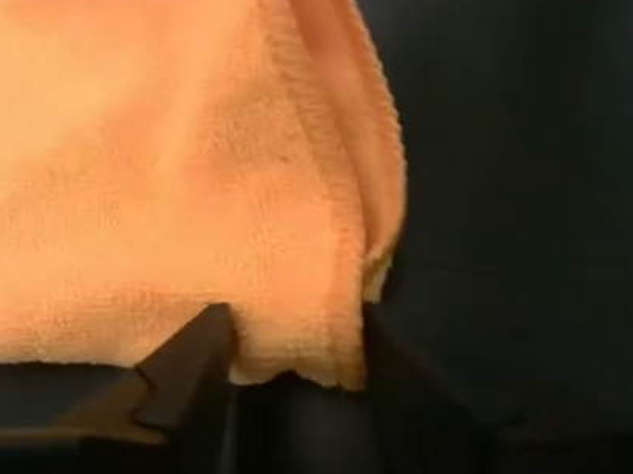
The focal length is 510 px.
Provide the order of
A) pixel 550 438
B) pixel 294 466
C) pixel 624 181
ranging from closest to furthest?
pixel 550 438, pixel 294 466, pixel 624 181

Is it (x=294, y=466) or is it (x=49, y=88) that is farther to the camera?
(x=49, y=88)

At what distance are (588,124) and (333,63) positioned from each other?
0.219 ft

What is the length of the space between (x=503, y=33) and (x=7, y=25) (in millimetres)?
152

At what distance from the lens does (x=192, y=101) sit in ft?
0.411

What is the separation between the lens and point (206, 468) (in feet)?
0.255

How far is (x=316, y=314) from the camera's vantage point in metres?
0.106

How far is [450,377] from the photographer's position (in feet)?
0.245

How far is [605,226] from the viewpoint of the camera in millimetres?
125

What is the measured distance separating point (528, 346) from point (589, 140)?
2.23 inches

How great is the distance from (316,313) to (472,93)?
3.17 inches

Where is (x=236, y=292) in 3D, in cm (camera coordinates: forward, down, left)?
(11.1, 1.2, 1.8)

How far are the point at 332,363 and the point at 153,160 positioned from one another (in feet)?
0.221

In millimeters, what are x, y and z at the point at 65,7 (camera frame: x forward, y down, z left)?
(146, -70, 77)

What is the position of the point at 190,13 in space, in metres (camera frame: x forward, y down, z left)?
(0.132, -0.059, 0.034)

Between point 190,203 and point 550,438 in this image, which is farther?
point 190,203

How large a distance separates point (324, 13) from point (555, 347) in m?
0.094

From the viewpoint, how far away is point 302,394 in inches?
4.45

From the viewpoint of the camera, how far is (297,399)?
11.3 cm

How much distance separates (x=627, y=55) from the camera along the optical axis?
146mm

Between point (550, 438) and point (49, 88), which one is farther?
point (49, 88)

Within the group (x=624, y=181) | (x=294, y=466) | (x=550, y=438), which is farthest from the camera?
(x=624, y=181)

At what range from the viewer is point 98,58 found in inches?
5.51
